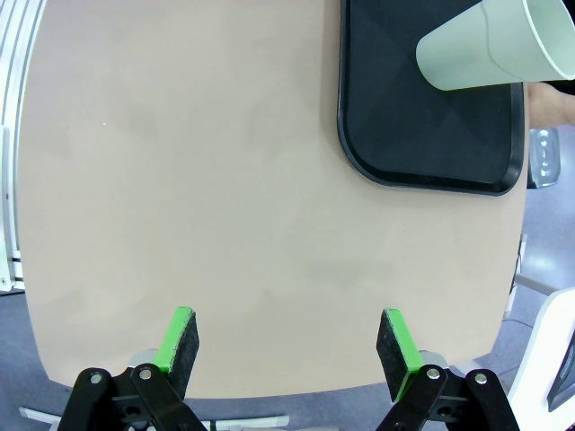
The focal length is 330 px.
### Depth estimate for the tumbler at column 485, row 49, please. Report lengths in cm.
Looks like 20.2cm.

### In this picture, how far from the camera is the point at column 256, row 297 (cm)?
31.0cm.

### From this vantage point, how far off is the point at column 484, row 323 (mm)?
I'd estimate 390mm.

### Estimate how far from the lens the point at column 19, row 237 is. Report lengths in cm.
Its depth is about 24.9cm.

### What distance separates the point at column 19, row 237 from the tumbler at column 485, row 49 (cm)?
The distance is about 46.2cm.

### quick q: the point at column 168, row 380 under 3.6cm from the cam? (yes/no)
No.

